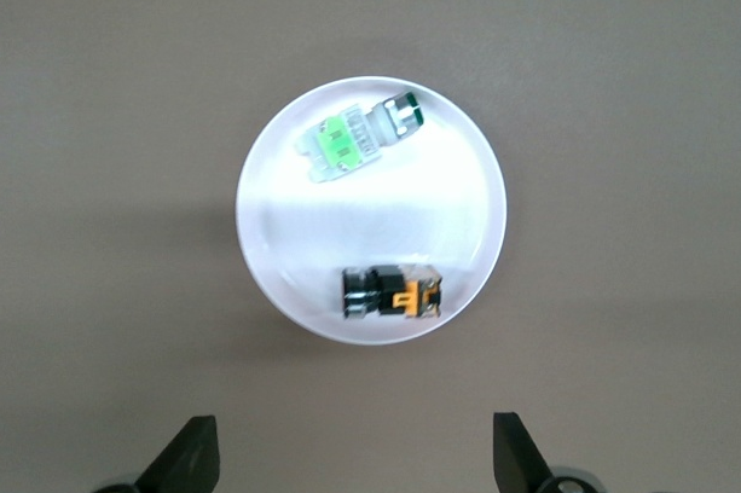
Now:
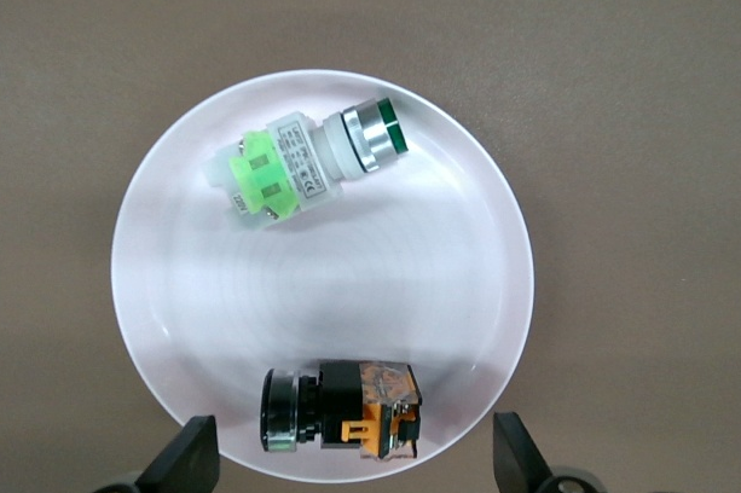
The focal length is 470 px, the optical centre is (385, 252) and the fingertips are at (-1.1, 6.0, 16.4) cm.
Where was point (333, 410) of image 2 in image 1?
[388, 287]
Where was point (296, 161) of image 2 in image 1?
[359, 133]
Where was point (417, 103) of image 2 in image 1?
[427, 93]
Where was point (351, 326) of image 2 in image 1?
[390, 242]
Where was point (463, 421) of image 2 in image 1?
[466, 295]
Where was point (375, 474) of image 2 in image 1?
[412, 334]
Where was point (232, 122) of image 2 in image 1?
[309, 112]
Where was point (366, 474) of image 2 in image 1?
[407, 334]
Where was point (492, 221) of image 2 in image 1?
[478, 167]
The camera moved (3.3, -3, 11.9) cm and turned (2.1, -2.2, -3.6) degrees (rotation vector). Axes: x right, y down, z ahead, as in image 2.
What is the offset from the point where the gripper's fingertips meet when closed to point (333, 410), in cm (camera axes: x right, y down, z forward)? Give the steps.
Same point in image 1: (388, 287)
Lens distortion: small
With the camera's turn undone = (388, 287) rotated by (-2.1, 2.2, 3.6) degrees = (403, 305)
Shift in y = 305 - 410 = -105 px
Pixels from centre = 305 - 252 = 53 px
Depth = (focal length × move down - pixels from centre × move ahead) / shift = (470 × (-3) - 53 × 11.9) / (-105) = (-1410 - 630.7) / (-105) = -2040.7 / (-105) = 19.4 cm
Right of the camera = (x - centre x) × depth / focal length = (333 - 385) × 19.4 / 470 = -2.1 cm
Down from the camera = (y - centre y) × depth / focal length = (410 - 252) × 19.4 / 470 = 6.5 cm
From the fingertips = (right, down, depth) - fingertips = (-2.1, 6.5, 19.4) - (-1.1, 6.0, 16.4) = (-1.0, 0.5, 3.0) cm
Between the fingers? no
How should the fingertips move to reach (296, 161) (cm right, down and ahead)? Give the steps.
Same point in image 1: (359, 133)
Lens distortion: small
With the camera's turn undone = (359, 133) rotated by (-2.1, 2.2, 3.6) degrees = (384, 150)
Shift in x = 384 - 296 = 88 px
Pixels from centre = 384 - 385 = -1 px
Depth = (focal length × move right - pixels from centre × move ahead) / shift = (470 × 3.3 - (-1) × 11.9) / 88 = (1551 - (-11.9)) / 88 = 1562.9 / 88 = 17.8 cm
Right of the camera = (x - centre x) × depth / focal length = (296 - 385) × 17.8 / 470 = -3.4 cm
Down from the camera = (y - centre y) × depth / focal length = (161 - 252) × 17.8 / 470 = -3.4 cm
From the fingertips = (right, down, depth) - fingertips = (-3.4, -3.4, 17.8) - (-1.1, 6.0, 16.4) = (-2.3, -9.4, 1.4) cm
Between the fingers? no
